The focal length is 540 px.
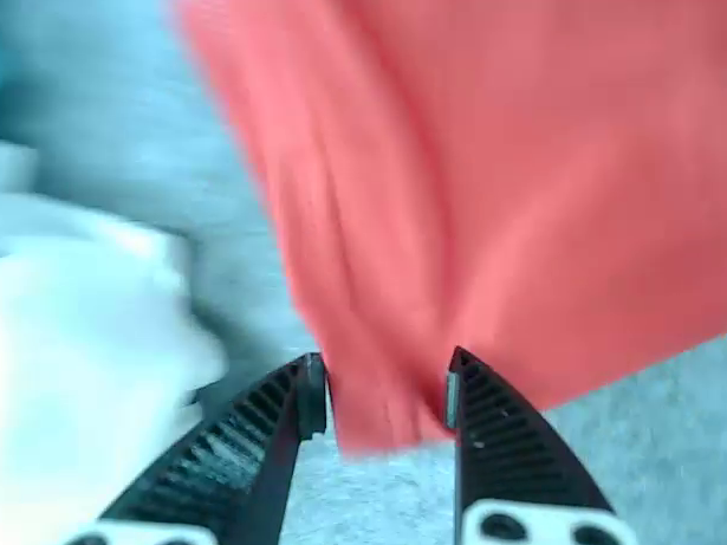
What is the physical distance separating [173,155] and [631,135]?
5.70 inches

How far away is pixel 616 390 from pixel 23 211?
212 mm

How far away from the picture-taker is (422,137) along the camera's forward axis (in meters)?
0.163

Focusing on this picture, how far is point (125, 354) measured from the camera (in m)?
0.150

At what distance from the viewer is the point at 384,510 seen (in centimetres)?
23.1

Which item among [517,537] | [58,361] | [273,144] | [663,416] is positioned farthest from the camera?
[663,416]

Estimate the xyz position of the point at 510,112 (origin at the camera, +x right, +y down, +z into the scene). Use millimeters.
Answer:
(44, -48, 162)

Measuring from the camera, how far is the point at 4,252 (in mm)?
150

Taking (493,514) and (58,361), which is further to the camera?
(58,361)

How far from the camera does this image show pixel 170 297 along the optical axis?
175 mm

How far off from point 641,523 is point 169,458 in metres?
0.213

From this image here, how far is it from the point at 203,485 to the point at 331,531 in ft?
0.569

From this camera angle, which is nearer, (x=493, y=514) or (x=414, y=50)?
(x=493, y=514)

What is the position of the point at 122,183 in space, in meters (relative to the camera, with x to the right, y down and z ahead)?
(-0.083, -0.031, 0.185)

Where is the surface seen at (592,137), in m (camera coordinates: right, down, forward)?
(0.068, -0.040, 0.163)

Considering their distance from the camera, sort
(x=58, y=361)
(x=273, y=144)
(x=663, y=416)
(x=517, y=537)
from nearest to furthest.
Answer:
(x=517, y=537), (x=58, y=361), (x=273, y=144), (x=663, y=416)

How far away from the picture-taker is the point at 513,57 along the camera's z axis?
0.157 m

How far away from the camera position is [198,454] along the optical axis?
0.091 meters

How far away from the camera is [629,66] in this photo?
0.516ft

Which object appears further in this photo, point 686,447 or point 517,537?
point 686,447

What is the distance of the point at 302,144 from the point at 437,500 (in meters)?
0.157

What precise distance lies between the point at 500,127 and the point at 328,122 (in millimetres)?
52

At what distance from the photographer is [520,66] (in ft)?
0.518
